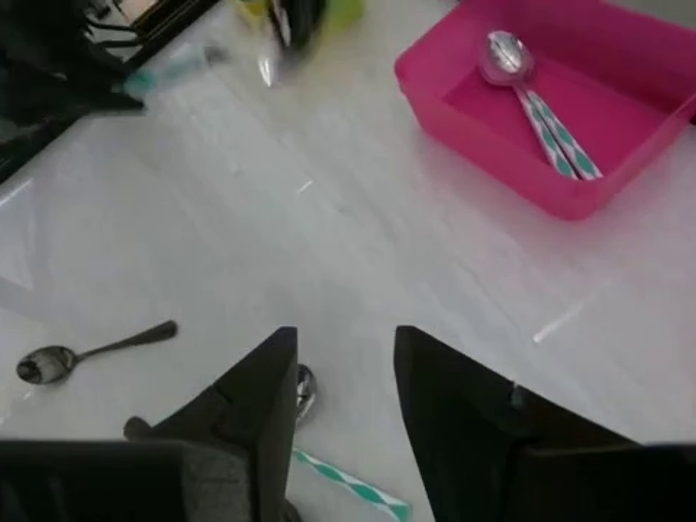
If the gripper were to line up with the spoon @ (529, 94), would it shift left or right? right
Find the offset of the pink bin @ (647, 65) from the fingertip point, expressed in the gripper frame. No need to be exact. 23 cm right / 7 cm up / 26 cm forward
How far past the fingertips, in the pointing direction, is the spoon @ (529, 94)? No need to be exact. 31 cm
